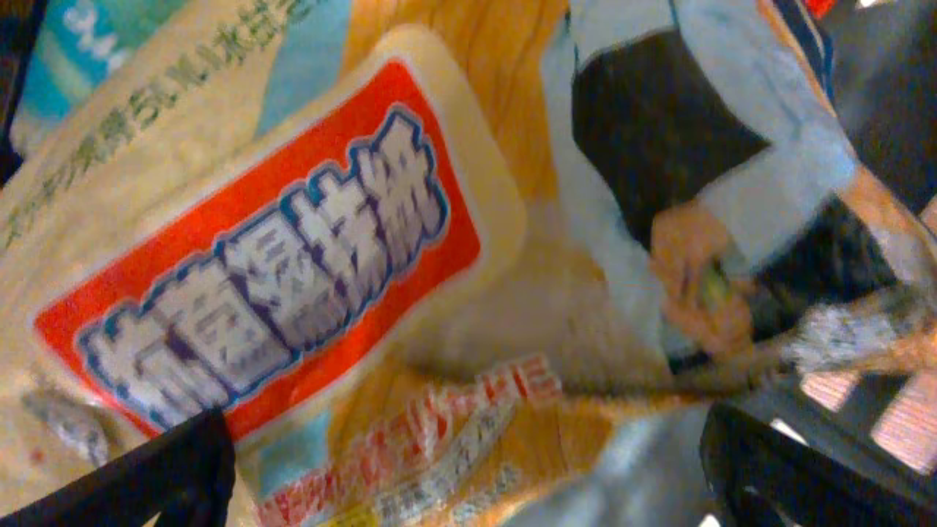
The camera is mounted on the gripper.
Aiming the end effector at the red label at [278, 278] requires, in the camera image, a move up.
To reach the red label at [278, 278], the hand has to go left.
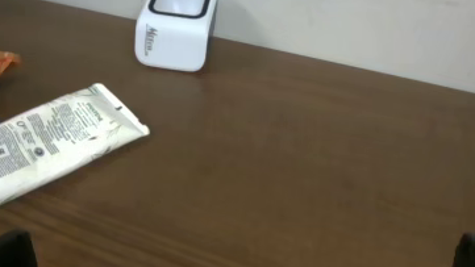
To reach the tube at [3, 167], the hand has to go left.
